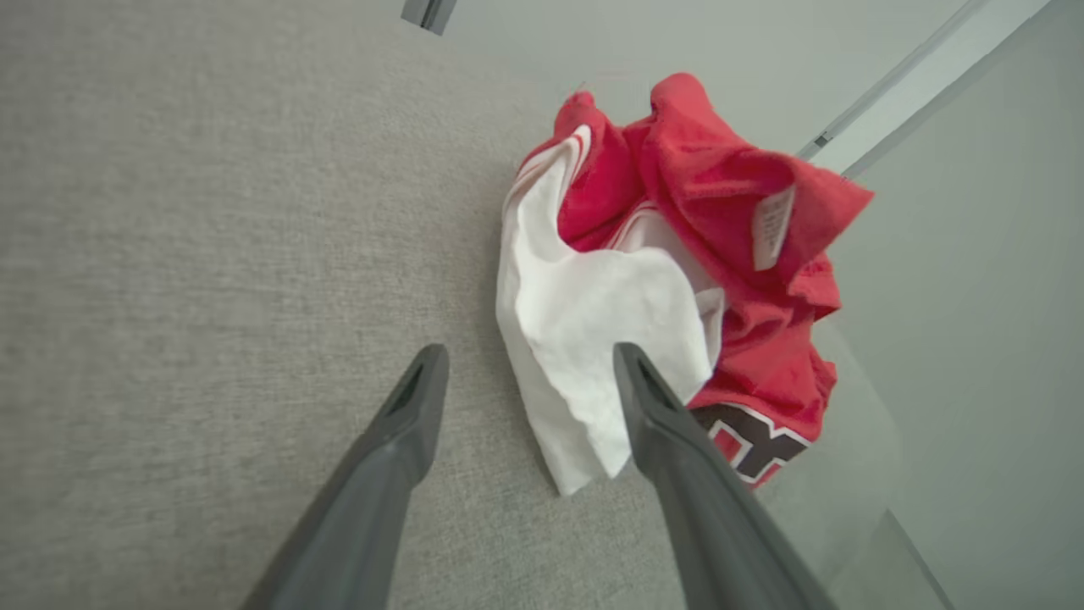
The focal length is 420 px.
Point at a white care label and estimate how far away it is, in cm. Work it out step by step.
Pixel: (773, 208)
Edges: (759, 270), (777, 193)
Span in pixels = sqrt((777 - 759)^2 + (270 - 193)^2) = 79 px
True span ≈ 2.5 cm
Distance = focal length * true span / span in pixels = 420 * 2.5 / 79 = 13.3 cm
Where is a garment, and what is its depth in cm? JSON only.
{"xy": [581, 299], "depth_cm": 13.6}
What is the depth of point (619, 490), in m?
0.170
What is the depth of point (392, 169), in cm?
18.5
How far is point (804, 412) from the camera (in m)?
0.188
